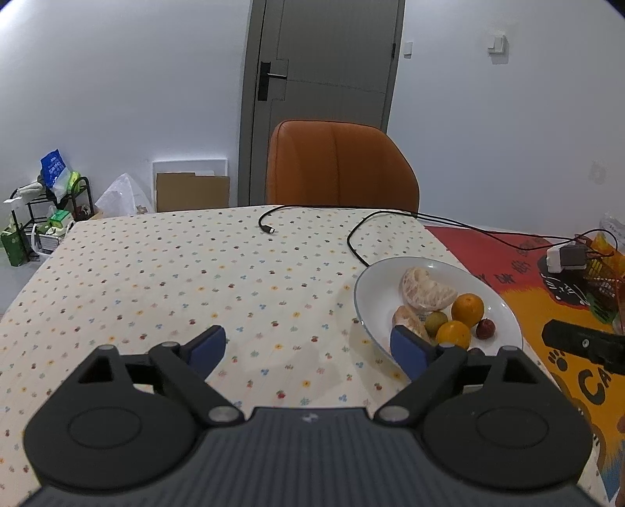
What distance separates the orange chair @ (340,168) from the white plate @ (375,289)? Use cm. 48.2
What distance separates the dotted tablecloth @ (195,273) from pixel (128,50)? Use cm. 161.6
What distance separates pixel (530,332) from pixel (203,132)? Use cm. 166.7
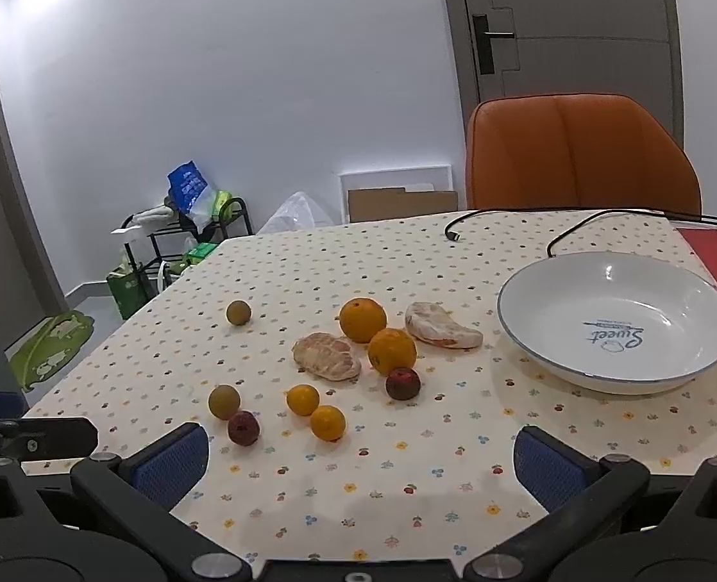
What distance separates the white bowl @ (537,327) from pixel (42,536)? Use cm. 39.0
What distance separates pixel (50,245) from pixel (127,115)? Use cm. 100.6
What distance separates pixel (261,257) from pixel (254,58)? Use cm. 147.7
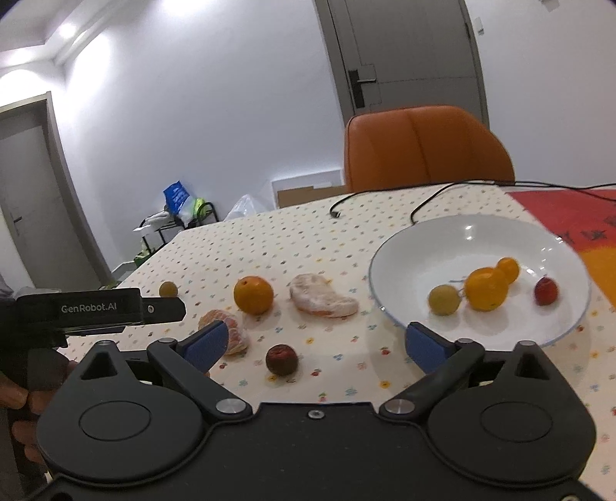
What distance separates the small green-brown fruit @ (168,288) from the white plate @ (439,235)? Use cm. 34.5
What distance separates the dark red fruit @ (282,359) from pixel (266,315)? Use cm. 8.4
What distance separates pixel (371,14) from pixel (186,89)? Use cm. 125.5
